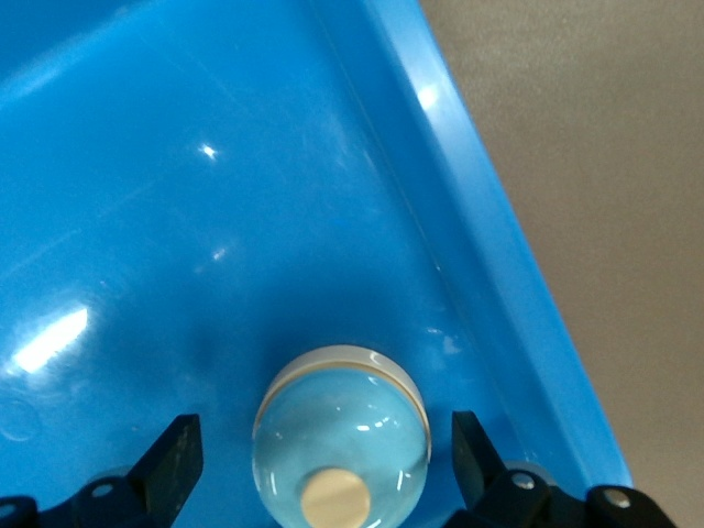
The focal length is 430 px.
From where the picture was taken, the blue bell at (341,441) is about one hundred twenty-five millimetres away.
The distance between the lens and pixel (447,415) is one hundred fifty-eight millimetres.
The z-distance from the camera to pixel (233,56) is one hundred forty-two millimetres.
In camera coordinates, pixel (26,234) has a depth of one hundred fifty-one millimetres.
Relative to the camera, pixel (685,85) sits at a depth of one hundred forty-four millimetres.
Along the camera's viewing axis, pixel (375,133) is one hundred forty-four millimetres out.
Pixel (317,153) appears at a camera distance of one hundred forty-six millimetres.
